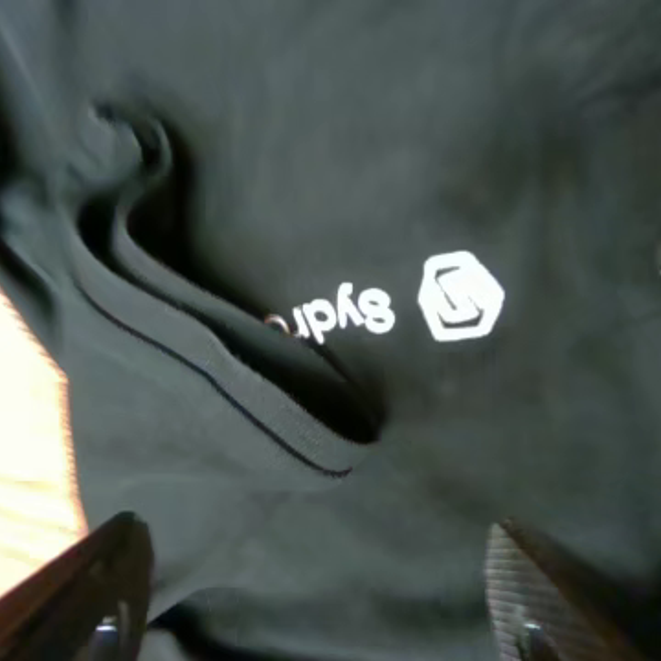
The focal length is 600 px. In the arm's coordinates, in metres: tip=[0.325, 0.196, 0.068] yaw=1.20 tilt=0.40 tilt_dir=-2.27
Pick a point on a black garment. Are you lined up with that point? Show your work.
Black garment: pixel (316, 144)
Spot straight below the gripper: (425, 373)
Gap right in the picture ≈ -0.033 m
Gap up in the picture ≈ 0.060 m
Picture right, in the arm's axes = (cos(yaw), sin(yaw)) = (cos(1.20), sin(1.20)) = (0.362, 0.932)
Picture up, in the arm's axes = (-sin(yaw), cos(yaw)) = (-0.932, 0.362)
Move = gap right × picture right + gap up × picture up = -0.033 × (0.362, 0.932) + 0.060 × (-0.932, 0.362) = (-0.068, -0.009) m
New position = tip + move = (0.325, 0.196) + (-0.068, -0.009) = (0.257, 0.187) m
Distance to move = √((-0.068)² + (-0.009)²) = 0.069 m
Lined up (within 0.02 m)? 0.069 ≥ 0.02, so no
